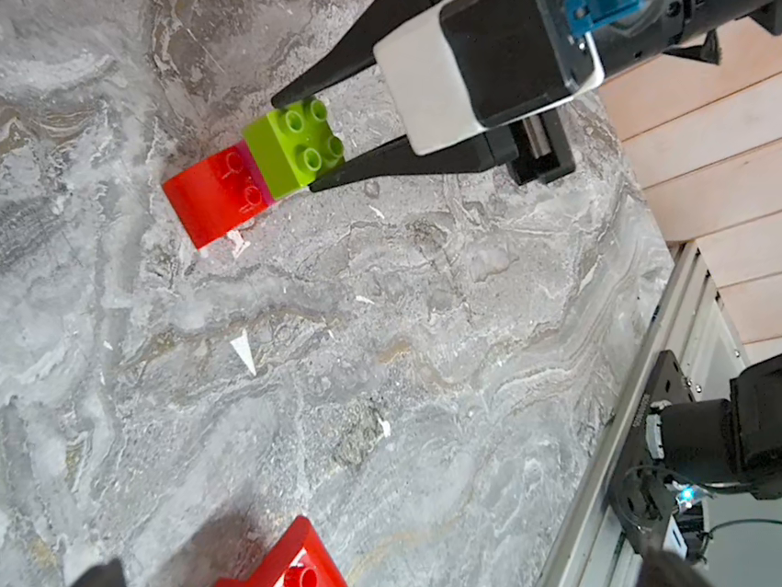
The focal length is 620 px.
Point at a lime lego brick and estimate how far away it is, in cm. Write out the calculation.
Pixel: (292, 140)
Opposite edges: (257, 164), (331, 130)
Apparent span = sqrt((331 - 257)^2 + (164 - 130)^2) = 81 px
Actual span: about 3.3 cm
Depth = focal length * actual span / apparent span = 620 * 3.3 / 81 = 25.3 cm
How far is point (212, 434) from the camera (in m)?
0.260
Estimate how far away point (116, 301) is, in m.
0.247
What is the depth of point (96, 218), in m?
0.250
